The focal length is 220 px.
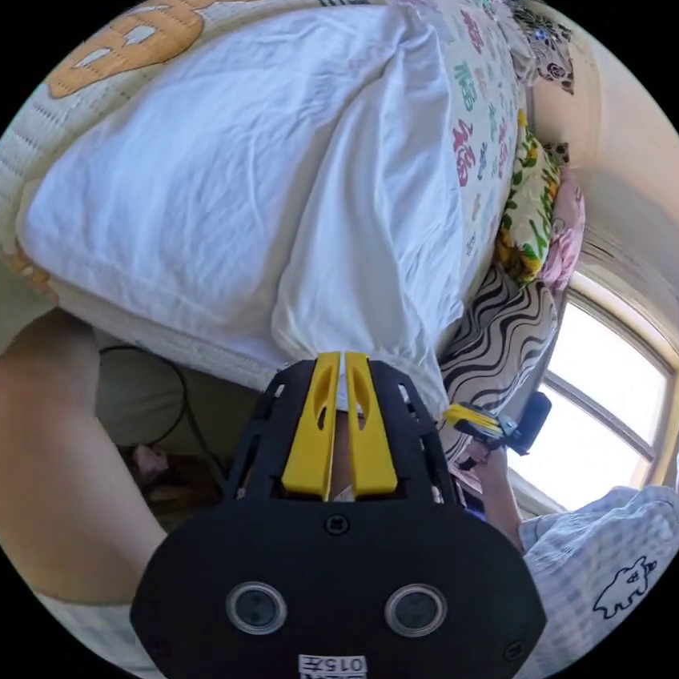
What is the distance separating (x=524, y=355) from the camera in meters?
0.825

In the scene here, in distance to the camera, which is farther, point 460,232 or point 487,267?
point 487,267

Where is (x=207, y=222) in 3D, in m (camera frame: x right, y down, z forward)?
(-0.086, -0.077, 0.122)

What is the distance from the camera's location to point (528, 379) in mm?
1183

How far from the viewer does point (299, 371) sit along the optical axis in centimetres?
10.4

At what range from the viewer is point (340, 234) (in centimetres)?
20.0

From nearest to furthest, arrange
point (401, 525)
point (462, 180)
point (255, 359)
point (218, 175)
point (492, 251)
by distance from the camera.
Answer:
point (401, 525) < point (218, 175) < point (255, 359) < point (462, 180) < point (492, 251)

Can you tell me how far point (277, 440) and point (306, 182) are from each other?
0.592 ft

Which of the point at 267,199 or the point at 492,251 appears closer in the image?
the point at 267,199

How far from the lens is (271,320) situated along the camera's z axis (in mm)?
200

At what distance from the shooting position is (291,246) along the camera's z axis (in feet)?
0.579

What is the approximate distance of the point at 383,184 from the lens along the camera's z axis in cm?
20.9

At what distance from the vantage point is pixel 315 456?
68 mm

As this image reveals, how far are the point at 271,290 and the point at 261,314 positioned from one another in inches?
0.91

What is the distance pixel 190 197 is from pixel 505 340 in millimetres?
1087

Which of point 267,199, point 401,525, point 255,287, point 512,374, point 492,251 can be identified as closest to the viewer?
point 401,525

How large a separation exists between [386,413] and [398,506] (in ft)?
0.126

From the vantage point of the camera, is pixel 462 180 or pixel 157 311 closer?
pixel 157 311

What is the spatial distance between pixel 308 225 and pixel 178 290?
0.113 m

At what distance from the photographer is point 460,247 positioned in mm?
479

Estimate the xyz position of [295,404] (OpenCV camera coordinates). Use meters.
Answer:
(-0.018, 0.026, 0.087)

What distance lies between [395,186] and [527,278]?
1.376m

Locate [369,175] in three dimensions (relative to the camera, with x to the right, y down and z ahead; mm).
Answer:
(28, -157, 183)
